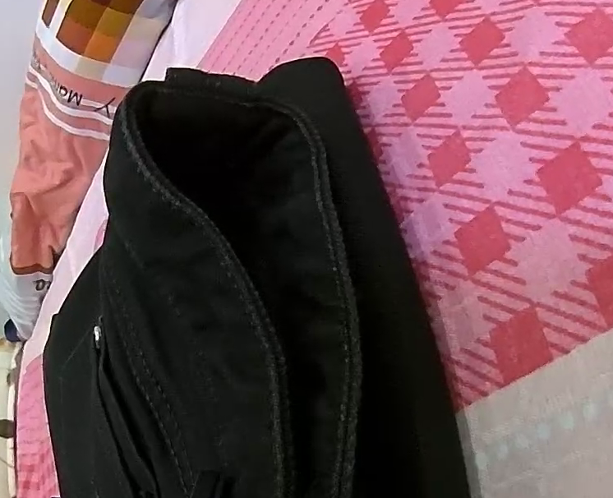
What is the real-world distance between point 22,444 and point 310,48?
2.344 feet

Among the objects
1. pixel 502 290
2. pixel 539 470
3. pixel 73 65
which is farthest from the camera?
pixel 73 65

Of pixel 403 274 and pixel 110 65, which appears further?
pixel 110 65

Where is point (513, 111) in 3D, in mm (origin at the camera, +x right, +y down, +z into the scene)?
(50, -35, 113)

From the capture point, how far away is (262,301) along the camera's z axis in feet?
0.40

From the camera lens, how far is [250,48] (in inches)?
10.44

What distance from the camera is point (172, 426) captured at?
0.446 feet

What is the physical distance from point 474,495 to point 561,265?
52mm

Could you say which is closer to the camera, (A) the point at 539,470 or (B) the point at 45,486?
(A) the point at 539,470

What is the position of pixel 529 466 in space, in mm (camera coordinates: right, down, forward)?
(45, 41, 86)

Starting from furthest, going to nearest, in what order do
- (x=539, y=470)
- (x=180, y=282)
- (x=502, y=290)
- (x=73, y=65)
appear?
(x=73, y=65)
(x=180, y=282)
(x=502, y=290)
(x=539, y=470)

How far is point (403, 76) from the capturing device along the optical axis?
0.497ft

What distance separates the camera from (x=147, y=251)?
0.428 ft

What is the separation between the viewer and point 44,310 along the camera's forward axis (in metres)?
0.68

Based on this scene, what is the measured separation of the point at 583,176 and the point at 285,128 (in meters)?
0.08

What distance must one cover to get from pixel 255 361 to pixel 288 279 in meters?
0.02

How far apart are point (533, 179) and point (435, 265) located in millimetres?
33

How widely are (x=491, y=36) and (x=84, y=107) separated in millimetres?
490

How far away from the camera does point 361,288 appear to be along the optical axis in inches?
4.80

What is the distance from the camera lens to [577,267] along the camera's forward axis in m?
0.09

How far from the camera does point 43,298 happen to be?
2.358ft

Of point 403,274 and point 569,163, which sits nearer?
point 569,163

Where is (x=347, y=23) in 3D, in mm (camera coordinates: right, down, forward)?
(17, -90, 185)
